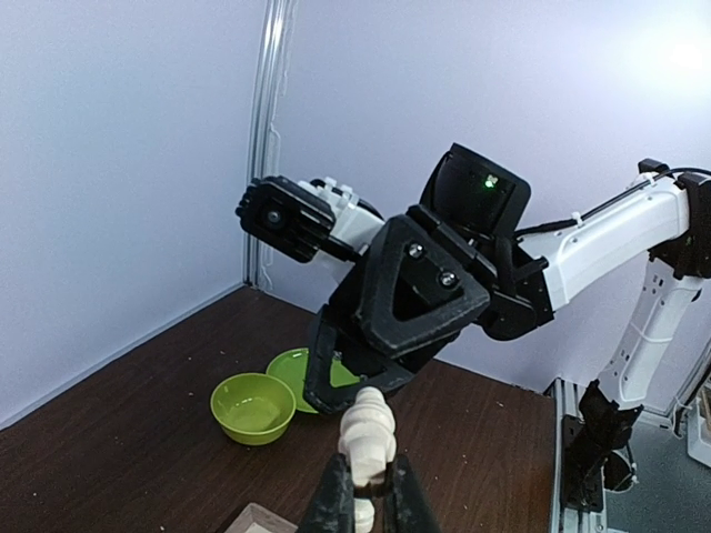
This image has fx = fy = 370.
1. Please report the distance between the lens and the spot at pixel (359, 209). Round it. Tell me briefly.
The spot at pixel (359, 209) sits about 22 centimetres away.
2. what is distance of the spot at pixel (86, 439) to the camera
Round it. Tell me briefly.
Somewhere near 38 centimetres.
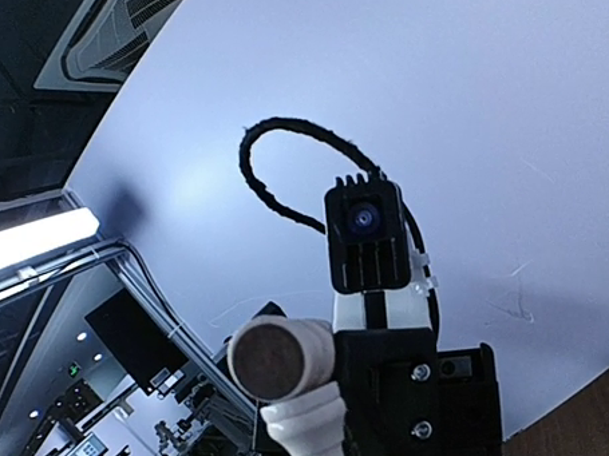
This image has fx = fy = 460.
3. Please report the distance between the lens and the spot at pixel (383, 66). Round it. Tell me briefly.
The spot at pixel (383, 66) sits about 64 centimetres away.
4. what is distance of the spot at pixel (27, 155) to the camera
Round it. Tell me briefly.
Somewhere near 235 centimetres.
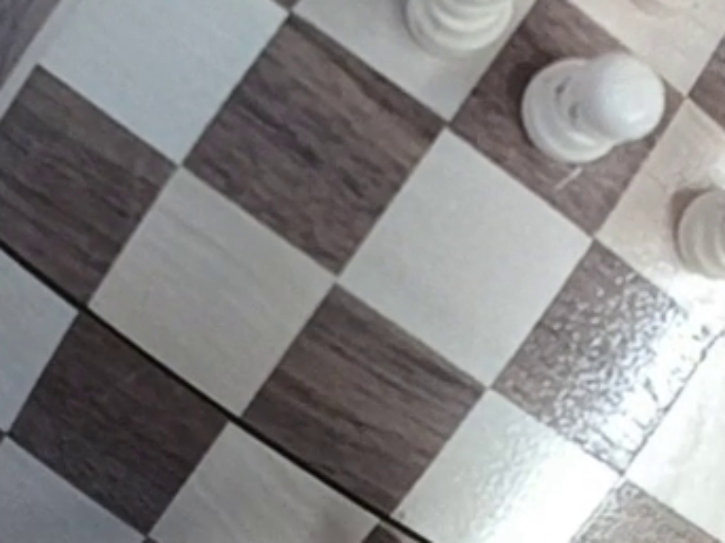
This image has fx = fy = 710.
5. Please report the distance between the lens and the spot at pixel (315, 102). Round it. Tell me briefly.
The spot at pixel (315, 102) sits about 11 centimetres away.
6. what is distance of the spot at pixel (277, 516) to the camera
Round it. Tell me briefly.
Somewhere near 12 centimetres.
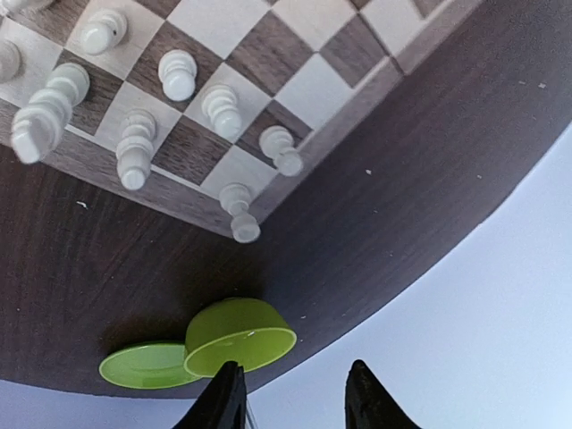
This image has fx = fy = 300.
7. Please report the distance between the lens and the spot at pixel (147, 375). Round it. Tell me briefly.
The spot at pixel (147, 375) sits about 34 centimetres away.
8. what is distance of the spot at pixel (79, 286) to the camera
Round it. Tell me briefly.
Somewhere near 20 centimetres.
